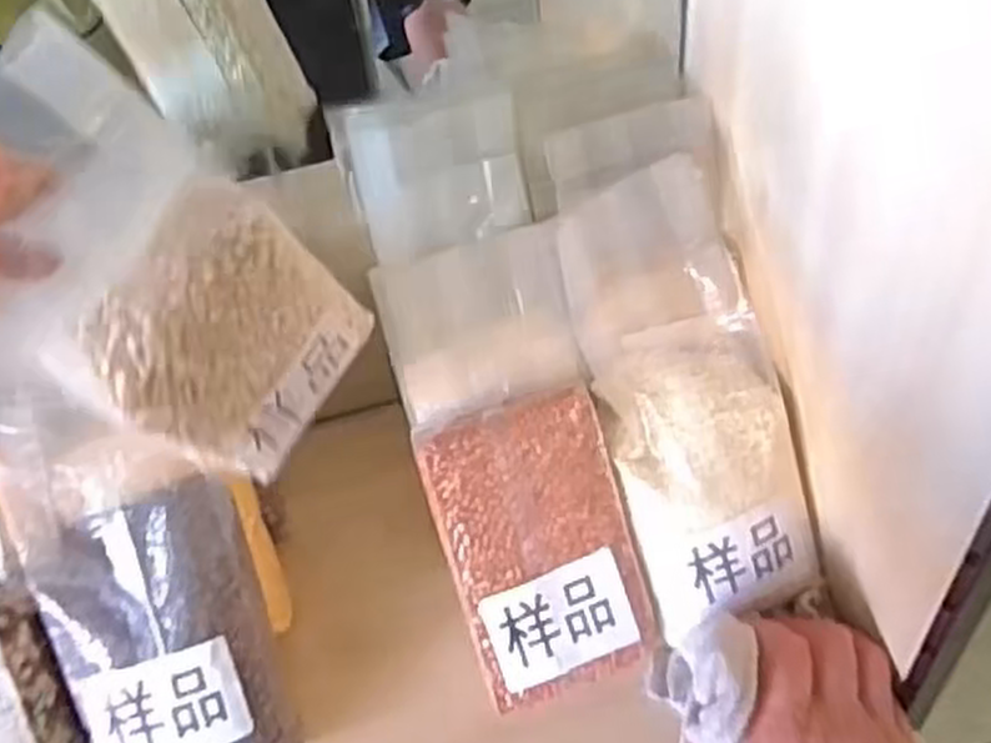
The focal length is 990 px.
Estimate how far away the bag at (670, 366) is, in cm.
50.2
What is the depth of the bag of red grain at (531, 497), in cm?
50.4
